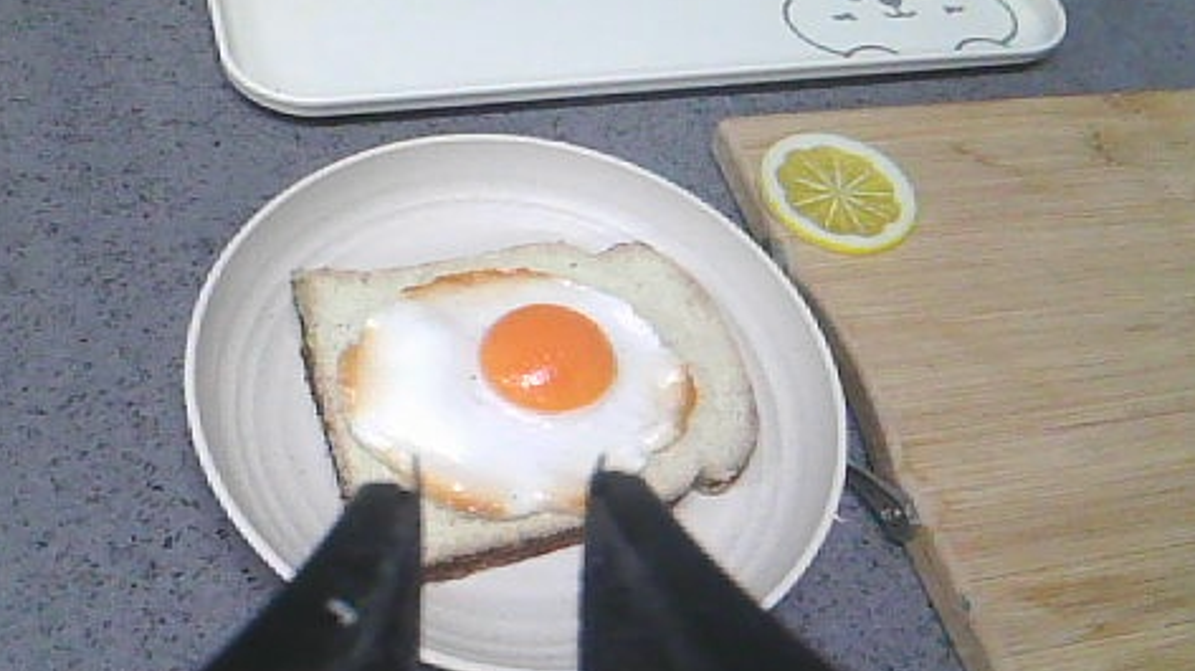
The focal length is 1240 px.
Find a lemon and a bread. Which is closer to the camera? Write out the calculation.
Lemon: at (836, 191), depth ~ 46.3 cm
Bread: at (335, 300), depth ~ 38.6 cm
Depths: 38.6 < 46.3
Answer: bread
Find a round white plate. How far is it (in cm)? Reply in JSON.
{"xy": [426, 198], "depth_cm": 43.5}
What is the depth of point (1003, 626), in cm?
35.2
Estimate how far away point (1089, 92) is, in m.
0.560
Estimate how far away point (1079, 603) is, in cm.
36.0
